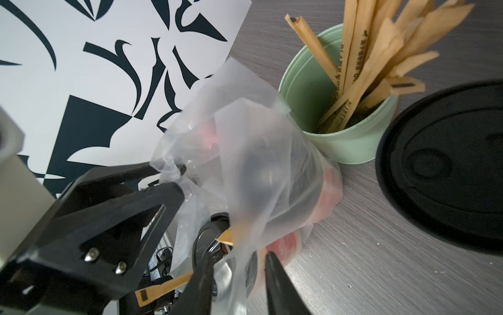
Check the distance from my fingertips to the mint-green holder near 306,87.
201 mm
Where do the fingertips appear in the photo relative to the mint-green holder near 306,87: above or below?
below
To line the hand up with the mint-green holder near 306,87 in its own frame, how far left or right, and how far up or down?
right 79 mm, up 64 mm
